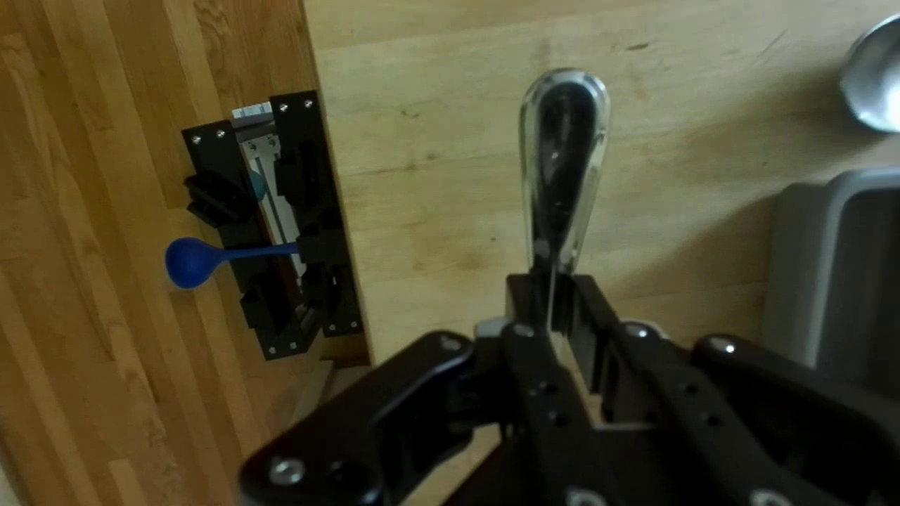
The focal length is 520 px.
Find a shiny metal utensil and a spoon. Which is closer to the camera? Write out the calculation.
Shiny metal utensil: at (564, 155), depth ≈ 14.6 cm
Spoon: at (876, 76), depth ≈ 18.1 cm
Depths: 14.6 < 18.1
Closer: shiny metal utensil
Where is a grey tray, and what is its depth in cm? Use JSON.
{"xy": [802, 280], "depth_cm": 18.7}
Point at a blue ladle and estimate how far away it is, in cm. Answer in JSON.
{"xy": [191, 263], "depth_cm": 82.9}
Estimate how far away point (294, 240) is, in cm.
89.4
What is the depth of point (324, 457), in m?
0.09
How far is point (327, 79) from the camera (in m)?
0.20
